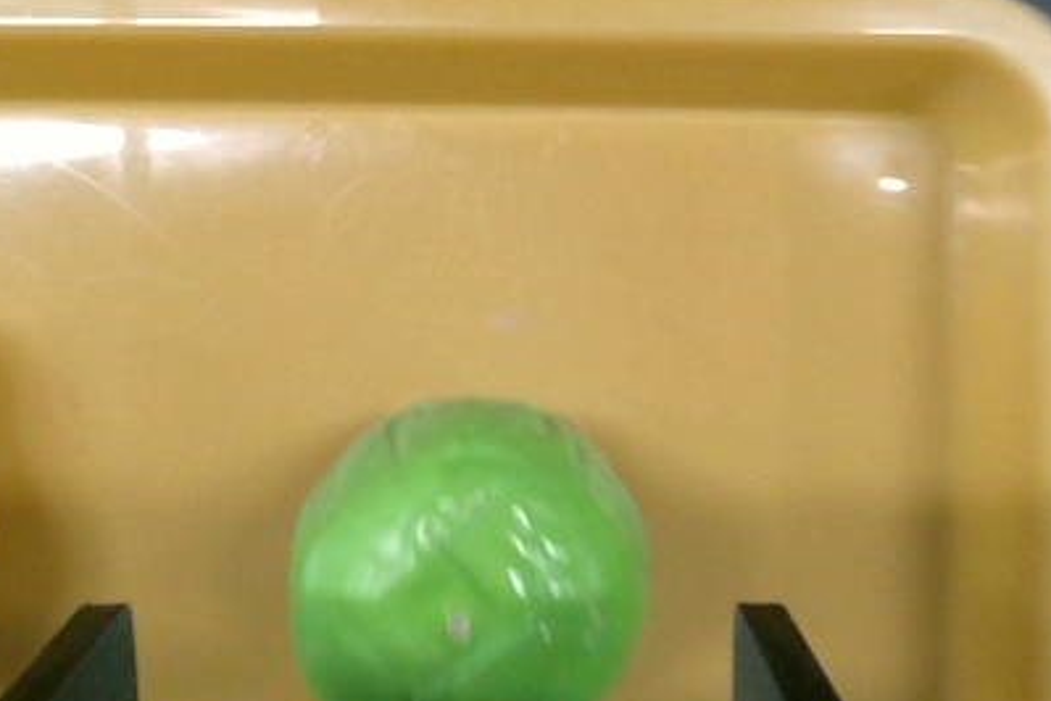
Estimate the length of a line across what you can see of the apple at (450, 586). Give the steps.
Actual span ≈ 7.1 cm
Opposite edges: (291, 586), (649, 586)
Apparent span = 649 - 291 = 358 px
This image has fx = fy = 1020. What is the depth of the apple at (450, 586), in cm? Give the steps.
Depth = focal length * actual span / apparent span = 1020 * 7.1 / 358 = 20.2 cm
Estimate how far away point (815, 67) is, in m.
0.237
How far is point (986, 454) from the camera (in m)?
0.240
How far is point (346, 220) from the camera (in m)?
0.253
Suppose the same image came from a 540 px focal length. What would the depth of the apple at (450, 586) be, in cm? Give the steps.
Depth = focal length * actual span / apparent span = 540 * 7.1 / 358 = 10.7 cm
